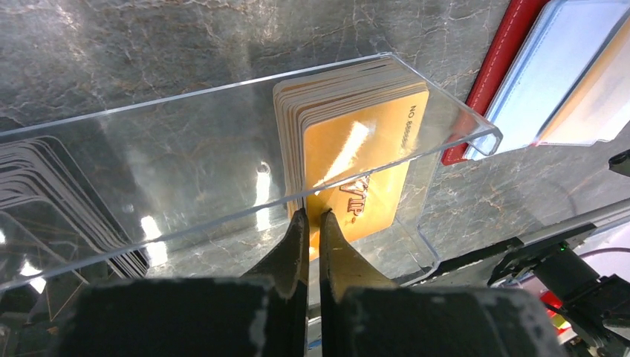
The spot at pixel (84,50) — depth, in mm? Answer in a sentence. From the viewpoint of this photo, the spot at pixel (84,50) is 96 mm away.
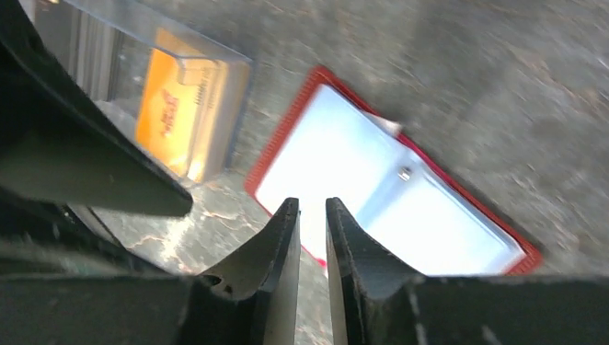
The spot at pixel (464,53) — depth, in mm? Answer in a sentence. From the viewpoint of this photo, the spot at pixel (464,53) is 191 mm away.
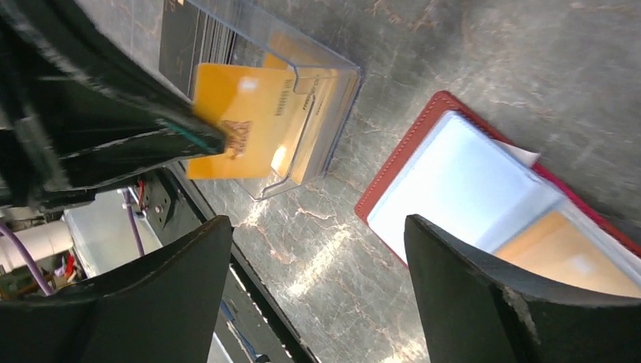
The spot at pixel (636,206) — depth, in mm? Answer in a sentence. From the viewpoint of this photo, the spot at pixel (636,206) is 155 mm away.
